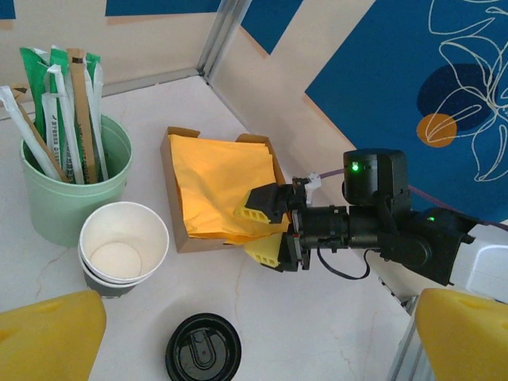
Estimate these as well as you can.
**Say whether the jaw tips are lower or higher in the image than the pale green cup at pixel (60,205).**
In the image, the jaw tips appear lower than the pale green cup at pixel (60,205).

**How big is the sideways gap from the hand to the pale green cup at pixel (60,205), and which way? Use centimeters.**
Just about 20.8cm to the left.

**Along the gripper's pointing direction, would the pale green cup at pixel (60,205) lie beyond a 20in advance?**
No

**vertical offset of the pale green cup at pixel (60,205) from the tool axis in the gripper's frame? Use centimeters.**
Go 8.5cm down.

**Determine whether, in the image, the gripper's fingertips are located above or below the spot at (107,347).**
In the image, the gripper's fingertips are above the spot at (107,347).

